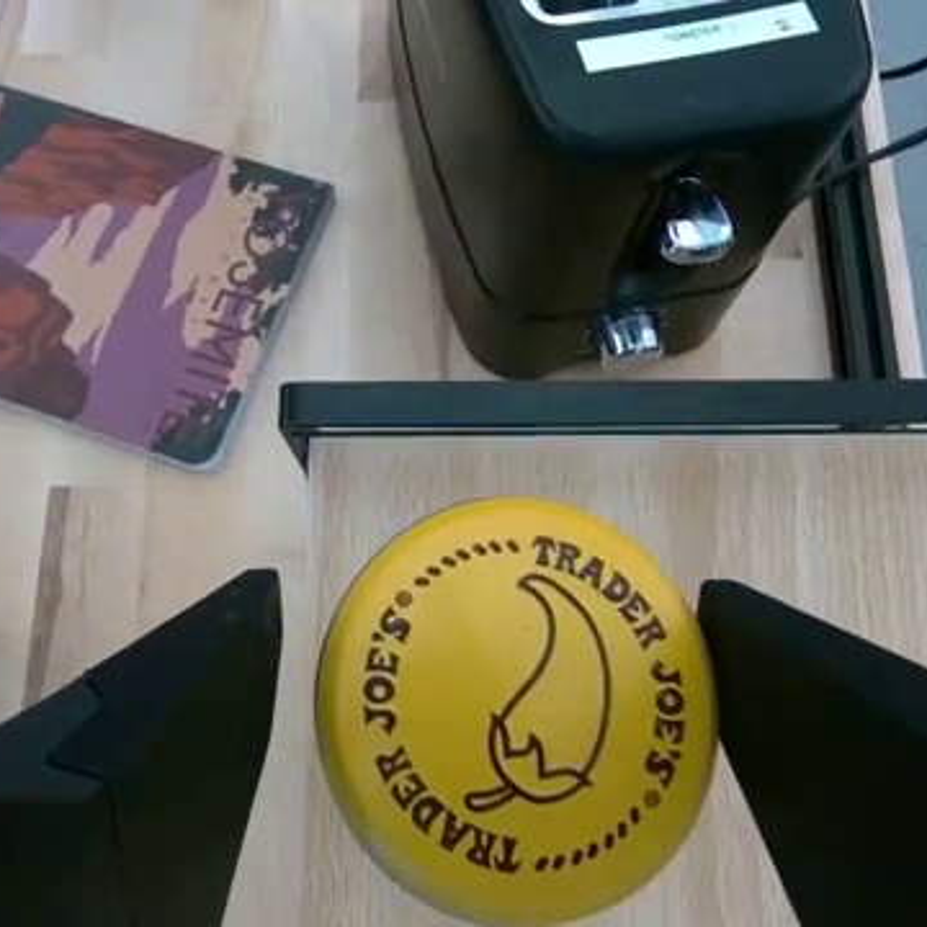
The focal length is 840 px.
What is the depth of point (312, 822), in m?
0.202
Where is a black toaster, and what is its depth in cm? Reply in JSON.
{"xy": [627, 127], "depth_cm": 24.0}
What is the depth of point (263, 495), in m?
0.371
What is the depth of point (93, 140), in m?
0.410
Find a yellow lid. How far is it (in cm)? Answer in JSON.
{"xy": [518, 693], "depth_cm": 10.0}
